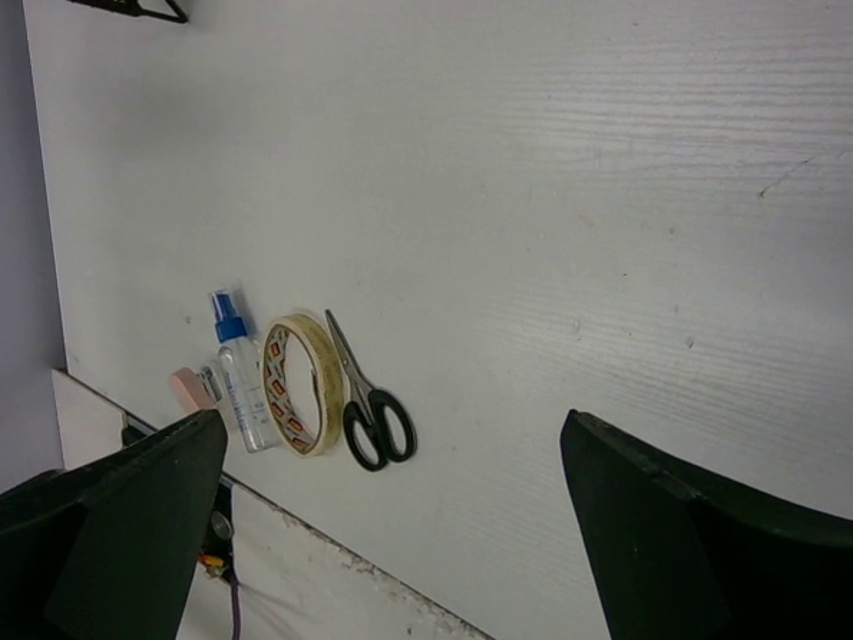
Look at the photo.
500 millimeters forward along the gripper axis — would that still leave it short of the tape roll at pixel (300, 326)? -> Nope.
Sideways adjustment for the tape roll at pixel (300, 326) in mm? -> 64 millimeters to the left.
